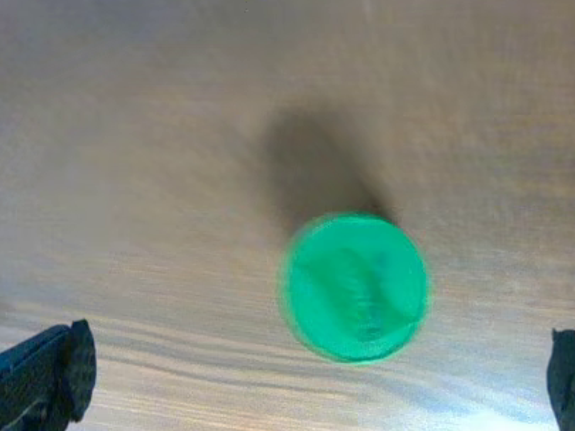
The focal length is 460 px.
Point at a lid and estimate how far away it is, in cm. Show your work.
Pixel: (355, 287)
Edges: (280, 287), (430, 287)
Span in the image = 430 - 280 = 150 px
Real span ~ 6.7 cm
Distance = focal length * real span / span in the image = 460 * 6.7 / 150 = 20.5 cm
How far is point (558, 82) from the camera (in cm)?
28.3
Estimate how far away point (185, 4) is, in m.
0.313
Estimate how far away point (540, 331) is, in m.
0.271
